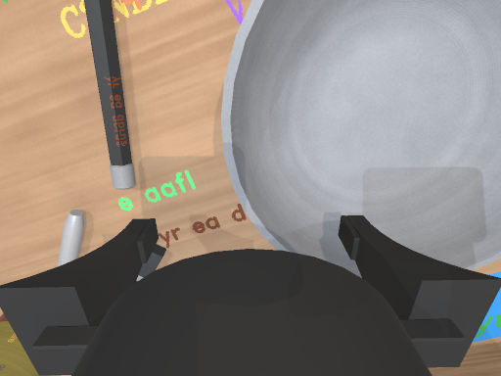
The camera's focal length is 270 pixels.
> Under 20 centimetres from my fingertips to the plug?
yes
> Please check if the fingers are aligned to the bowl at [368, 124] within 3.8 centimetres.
no
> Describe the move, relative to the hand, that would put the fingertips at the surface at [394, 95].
It needs 6.4 centimetres right, 4.9 centimetres up and 2.6 centimetres forward.
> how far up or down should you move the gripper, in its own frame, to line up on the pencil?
Around 5.2 centimetres up, I think.
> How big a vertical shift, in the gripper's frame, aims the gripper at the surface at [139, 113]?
Roughly 4.1 centimetres up.
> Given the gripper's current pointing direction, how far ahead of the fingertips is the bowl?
That'd be 2.6 centimetres.
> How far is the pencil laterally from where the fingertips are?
Looks like 5.6 centimetres left.
